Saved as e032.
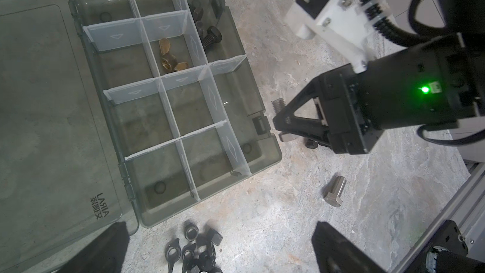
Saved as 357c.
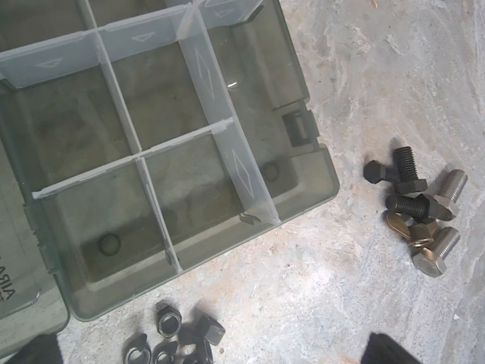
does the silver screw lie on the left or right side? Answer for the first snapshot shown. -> Right.
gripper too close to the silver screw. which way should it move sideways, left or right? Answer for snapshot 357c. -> Left.
